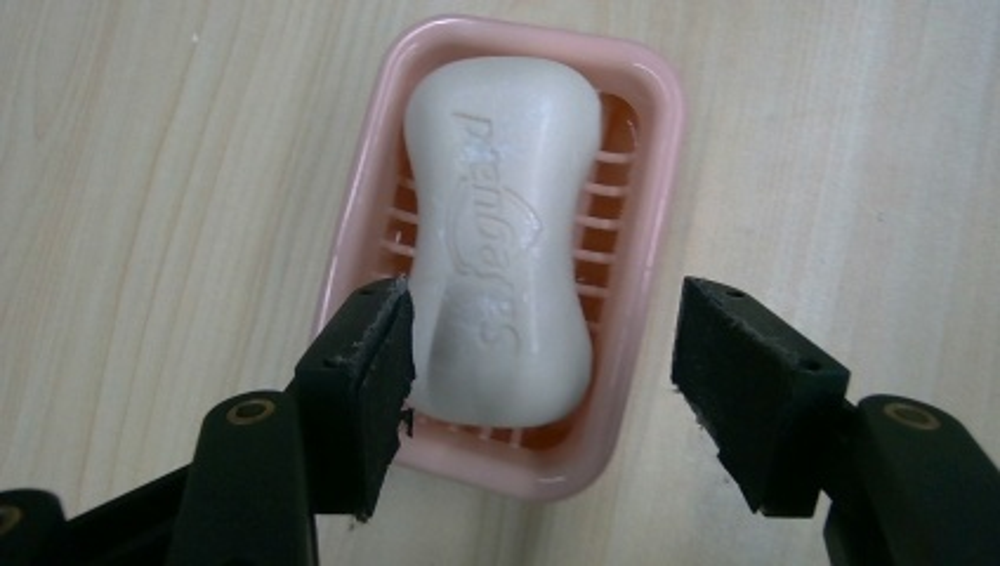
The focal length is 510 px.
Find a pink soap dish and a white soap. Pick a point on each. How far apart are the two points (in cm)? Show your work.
Pink soap dish: pixel (543, 463), depth ≈ 13.0 cm
White soap: pixel (501, 112), depth ≈ 12.2 cm
Difference across the image ≈ 8.8 cm
Depth difference = 13.0 - 12.2 = 0.8 cm
Total distance = √(difference across the image² + depth difference²) = √(8.8² + 0.8²) = 8.8 cm
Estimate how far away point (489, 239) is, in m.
0.12
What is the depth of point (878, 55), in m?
0.16
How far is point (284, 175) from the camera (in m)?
0.18
